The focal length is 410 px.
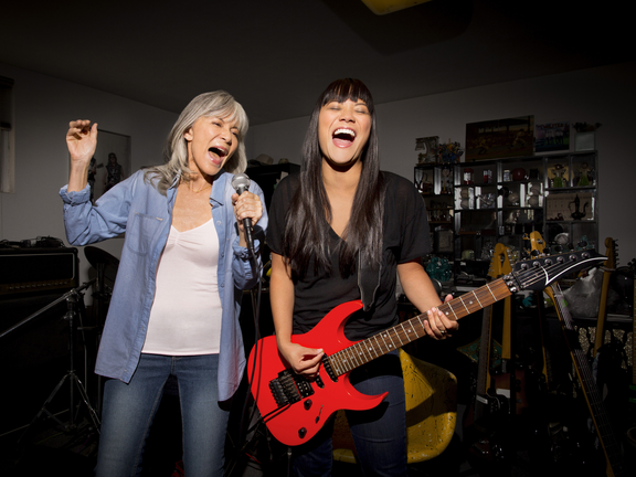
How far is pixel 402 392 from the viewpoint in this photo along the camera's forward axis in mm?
1381

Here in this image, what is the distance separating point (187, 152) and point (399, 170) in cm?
568

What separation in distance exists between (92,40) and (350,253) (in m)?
4.29

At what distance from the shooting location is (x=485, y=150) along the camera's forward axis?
6.06 metres

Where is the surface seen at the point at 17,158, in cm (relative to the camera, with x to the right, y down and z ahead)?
(-359, -96, 458)

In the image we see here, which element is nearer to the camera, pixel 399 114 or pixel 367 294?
pixel 367 294

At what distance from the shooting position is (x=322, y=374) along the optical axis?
56.9 inches

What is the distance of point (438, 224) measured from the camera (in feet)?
21.1

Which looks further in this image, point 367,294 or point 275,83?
point 275,83

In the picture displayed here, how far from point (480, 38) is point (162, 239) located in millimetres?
4484

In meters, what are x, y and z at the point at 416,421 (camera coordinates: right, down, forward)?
(0.56, 1.04, 2.36)

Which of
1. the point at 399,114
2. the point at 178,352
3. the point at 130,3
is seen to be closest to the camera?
the point at 178,352

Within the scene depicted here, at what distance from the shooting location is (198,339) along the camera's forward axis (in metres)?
1.30

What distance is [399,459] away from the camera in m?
1.31

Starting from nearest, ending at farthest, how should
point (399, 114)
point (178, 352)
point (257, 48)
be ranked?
1. point (178, 352)
2. point (257, 48)
3. point (399, 114)

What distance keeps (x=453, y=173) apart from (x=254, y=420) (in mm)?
4719

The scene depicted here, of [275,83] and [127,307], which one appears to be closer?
[127,307]

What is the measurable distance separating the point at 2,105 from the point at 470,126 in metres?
6.18

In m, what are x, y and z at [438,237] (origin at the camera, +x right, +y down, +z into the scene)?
(1.84, -0.01, 6.38)

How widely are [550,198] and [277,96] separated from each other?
4127 mm

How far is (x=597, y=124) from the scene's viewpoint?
5.52m

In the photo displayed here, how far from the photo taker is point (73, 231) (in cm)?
124

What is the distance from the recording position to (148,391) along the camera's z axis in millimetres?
1250
